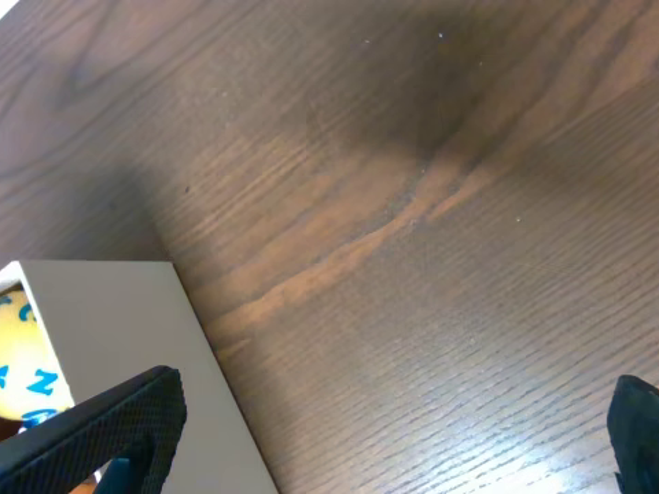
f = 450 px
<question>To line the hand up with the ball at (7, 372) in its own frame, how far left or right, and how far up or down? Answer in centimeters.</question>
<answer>left 19.5 cm / down 8.1 cm</answer>
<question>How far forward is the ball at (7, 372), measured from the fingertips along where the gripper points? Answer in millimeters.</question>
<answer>104 mm</answer>
